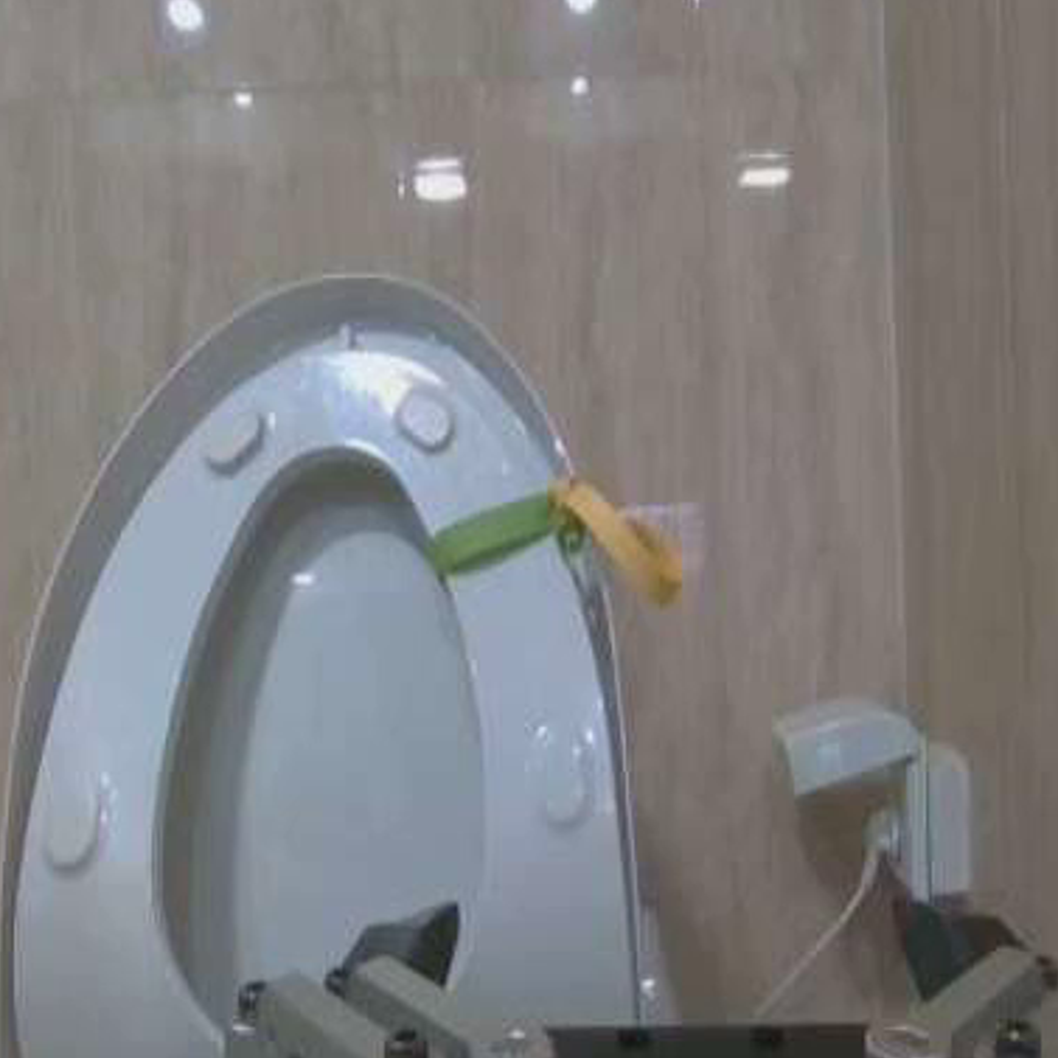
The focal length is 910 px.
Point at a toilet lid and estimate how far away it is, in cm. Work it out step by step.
Position in the image: (290, 742)
Edge pixels: (9, 780), (619, 740)
Apparent span = √((619 - 9)² + (780 - 740)²) = 611 px
True span ≈ 38.0 cm
Depth = focal length · true span / apparent span = 910 · 38.0 / 611 = 56.6 cm
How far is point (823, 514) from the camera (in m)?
0.93
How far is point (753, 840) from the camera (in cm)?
93.1
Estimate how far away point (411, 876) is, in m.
0.62
